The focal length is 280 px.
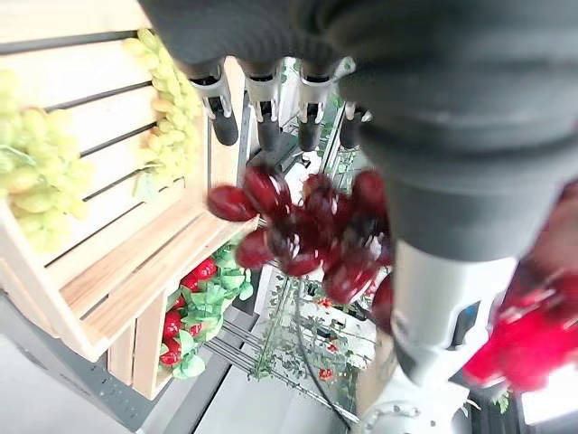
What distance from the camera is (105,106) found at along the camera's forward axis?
348mm

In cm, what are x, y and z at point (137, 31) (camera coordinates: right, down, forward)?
(-19.1, -24.6, 34.7)

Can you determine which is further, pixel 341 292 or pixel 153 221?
pixel 153 221

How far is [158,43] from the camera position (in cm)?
36.6

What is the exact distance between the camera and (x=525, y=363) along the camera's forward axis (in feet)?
0.342

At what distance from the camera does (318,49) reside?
2.90 inches

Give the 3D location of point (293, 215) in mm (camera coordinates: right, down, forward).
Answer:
(0, -7, 125)

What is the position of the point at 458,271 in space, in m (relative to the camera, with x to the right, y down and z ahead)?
(0.037, 0.009, 0.063)

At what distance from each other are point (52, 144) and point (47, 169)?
0.030 meters

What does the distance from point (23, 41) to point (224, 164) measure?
313 mm

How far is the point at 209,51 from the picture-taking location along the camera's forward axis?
7.9 cm

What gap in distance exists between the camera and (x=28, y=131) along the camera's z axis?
241mm

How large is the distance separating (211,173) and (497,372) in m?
0.532

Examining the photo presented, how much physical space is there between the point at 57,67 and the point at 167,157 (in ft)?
0.564

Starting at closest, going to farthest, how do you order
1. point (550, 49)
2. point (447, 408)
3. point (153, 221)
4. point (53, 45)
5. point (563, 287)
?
point (550, 49)
point (563, 287)
point (447, 408)
point (53, 45)
point (153, 221)

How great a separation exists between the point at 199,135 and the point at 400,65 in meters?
0.492

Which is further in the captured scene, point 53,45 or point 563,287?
point 53,45

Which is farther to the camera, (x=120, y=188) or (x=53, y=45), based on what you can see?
(x=120, y=188)

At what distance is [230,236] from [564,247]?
54.2 centimetres

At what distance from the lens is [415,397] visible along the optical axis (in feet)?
0.636

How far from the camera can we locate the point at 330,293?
129mm

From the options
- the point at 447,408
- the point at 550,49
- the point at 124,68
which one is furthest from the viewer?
the point at 124,68

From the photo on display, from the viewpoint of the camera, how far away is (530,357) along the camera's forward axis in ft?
0.338
